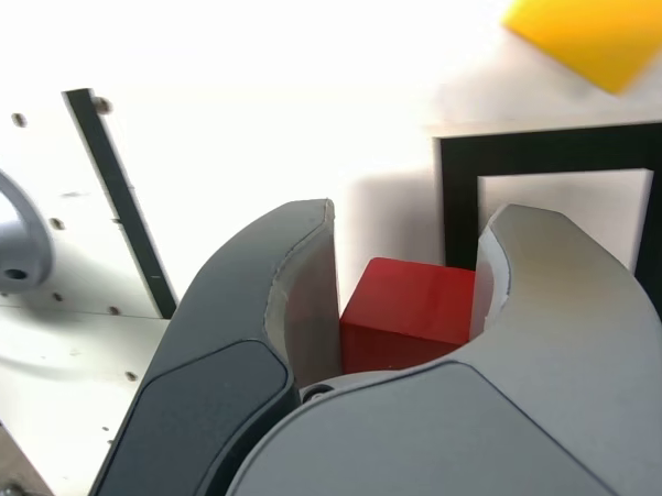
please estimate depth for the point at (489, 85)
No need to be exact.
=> 6in
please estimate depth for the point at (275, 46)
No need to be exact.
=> 7in
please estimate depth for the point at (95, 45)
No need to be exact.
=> 8in
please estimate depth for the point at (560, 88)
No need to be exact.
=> 6in
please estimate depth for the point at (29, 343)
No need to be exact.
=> 14in
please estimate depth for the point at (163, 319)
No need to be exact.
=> 12in
